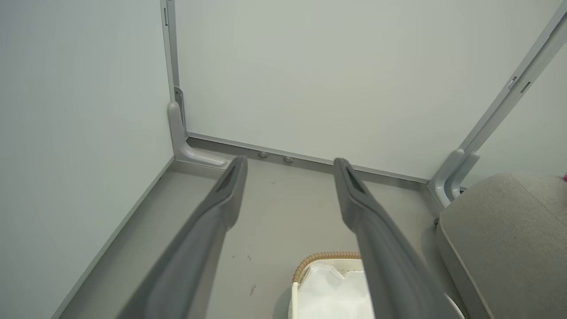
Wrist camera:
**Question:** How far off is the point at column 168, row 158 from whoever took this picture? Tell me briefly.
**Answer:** About 623 millimetres.

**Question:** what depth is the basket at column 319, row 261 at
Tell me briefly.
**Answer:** Approximately 429 millimetres.

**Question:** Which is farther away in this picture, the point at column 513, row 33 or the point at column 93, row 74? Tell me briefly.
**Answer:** The point at column 513, row 33 is deeper.

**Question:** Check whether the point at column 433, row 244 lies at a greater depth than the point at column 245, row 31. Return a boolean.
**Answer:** true

